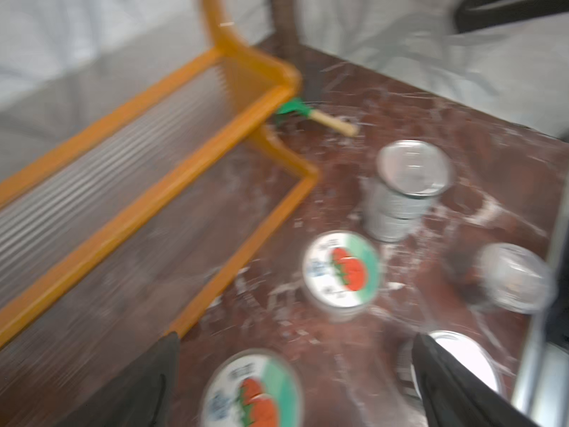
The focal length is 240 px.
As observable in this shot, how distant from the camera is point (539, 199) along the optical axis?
0.364 m

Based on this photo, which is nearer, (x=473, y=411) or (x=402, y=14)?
(x=473, y=411)

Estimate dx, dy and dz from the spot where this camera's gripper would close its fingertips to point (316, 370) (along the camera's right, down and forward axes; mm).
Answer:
(35, 124, 188)

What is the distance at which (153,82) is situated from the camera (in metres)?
0.532

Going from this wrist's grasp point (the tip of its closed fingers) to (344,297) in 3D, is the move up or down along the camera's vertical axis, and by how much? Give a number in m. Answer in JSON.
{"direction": "down", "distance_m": 0.028}

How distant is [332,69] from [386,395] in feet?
1.943

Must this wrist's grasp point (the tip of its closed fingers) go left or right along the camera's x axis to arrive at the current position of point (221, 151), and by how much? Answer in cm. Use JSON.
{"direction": "left", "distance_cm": 6.8}

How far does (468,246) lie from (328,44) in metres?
0.599

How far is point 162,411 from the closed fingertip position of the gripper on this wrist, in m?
0.051

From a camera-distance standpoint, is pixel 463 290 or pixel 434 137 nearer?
pixel 463 290

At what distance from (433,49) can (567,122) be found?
11.33 inches

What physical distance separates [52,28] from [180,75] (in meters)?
0.261

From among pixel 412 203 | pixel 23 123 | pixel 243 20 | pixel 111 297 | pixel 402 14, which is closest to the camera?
pixel 412 203

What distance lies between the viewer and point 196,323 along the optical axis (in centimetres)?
31.9

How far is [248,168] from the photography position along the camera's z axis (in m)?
0.437

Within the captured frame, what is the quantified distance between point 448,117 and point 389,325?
1.315 feet

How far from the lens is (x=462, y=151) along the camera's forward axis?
16.55 inches

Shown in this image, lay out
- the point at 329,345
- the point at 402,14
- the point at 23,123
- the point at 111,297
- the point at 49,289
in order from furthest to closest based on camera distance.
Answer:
1. the point at 402,14
2. the point at 23,123
3. the point at 111,297
4. the point at 329,345
5. the point at 49,289

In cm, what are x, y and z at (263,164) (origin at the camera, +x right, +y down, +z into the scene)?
(-3.7, -8.3, 43.8)

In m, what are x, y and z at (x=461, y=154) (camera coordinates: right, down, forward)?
(0.318, -0.099, 0.417)

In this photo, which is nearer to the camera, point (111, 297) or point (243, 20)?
point (111, 297)

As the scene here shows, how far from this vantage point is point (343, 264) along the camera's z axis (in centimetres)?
25.3

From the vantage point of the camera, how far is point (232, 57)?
1.061 ft

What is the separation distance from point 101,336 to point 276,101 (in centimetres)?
35.7

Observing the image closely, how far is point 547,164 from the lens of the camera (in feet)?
1.285

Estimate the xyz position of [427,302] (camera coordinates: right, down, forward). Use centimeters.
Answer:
(18.9, 10.9, 30.8)

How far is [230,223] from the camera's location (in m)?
0.386
